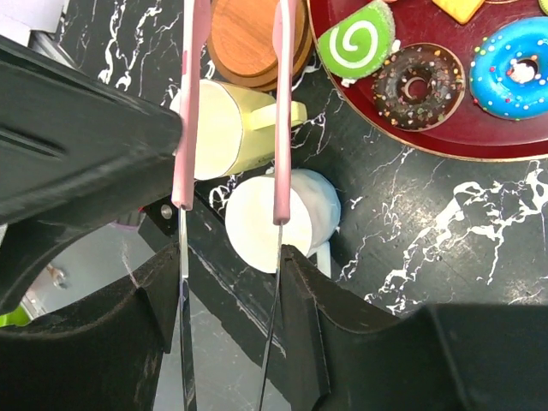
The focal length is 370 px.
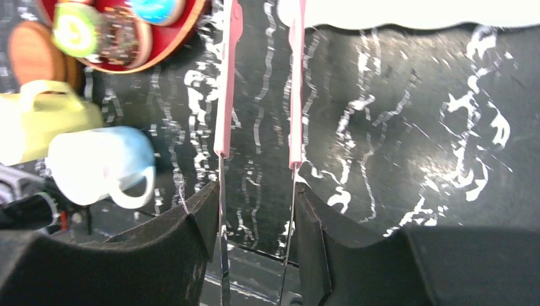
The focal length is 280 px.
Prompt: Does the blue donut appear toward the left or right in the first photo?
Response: Right

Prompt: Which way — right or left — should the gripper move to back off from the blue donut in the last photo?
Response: Right

